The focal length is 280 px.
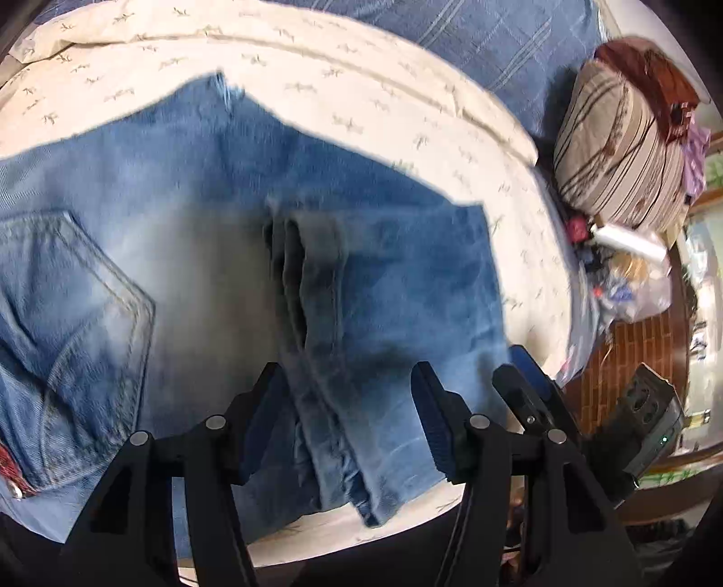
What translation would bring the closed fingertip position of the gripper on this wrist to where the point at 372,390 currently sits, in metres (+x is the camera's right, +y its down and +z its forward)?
(0.011, 0.012, 0.001)

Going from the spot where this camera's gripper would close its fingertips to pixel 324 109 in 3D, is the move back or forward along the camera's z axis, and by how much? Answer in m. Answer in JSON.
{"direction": "forward", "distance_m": 0.055}

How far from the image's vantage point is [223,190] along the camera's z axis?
12.5cm

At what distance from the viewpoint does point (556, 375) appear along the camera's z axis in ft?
1.08

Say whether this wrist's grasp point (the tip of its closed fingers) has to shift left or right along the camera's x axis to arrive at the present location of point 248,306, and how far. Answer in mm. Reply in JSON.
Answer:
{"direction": "left", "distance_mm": 49}

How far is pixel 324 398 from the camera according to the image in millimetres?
120

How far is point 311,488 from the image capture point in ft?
0.38

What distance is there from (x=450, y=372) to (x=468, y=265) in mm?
75

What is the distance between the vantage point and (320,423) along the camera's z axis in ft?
0.39

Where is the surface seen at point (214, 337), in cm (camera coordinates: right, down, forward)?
(-6.3, 1.9, 11.7)

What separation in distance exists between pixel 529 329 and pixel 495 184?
0.571ft

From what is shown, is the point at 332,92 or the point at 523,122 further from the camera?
the point at 523,122

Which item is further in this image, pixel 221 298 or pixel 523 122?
pixel 523 122

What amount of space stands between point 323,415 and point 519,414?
0.436 feet

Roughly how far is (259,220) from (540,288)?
0.33 meters

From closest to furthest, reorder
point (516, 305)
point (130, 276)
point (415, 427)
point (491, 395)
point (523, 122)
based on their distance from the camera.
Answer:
point (130, 276)
point (415, 427)
point (491, 395)
point (516, 305)
point (523, 122)

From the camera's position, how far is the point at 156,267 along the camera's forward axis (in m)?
0.10

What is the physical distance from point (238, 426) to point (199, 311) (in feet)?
0.21

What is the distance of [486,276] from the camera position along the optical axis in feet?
0.64

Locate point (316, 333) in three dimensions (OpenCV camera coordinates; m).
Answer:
(-0.015, 0.017, 0.126)

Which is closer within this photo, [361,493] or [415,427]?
[361,493]

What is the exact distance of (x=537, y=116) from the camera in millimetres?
367

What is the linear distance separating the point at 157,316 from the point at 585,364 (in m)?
0.72

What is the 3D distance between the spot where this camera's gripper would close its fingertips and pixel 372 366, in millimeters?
12

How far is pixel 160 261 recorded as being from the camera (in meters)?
0.10

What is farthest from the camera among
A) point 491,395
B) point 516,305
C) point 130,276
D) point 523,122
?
point 523,122

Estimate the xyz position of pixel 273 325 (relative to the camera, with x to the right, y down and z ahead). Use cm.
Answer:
(-3.8, 1.4, 13.2)
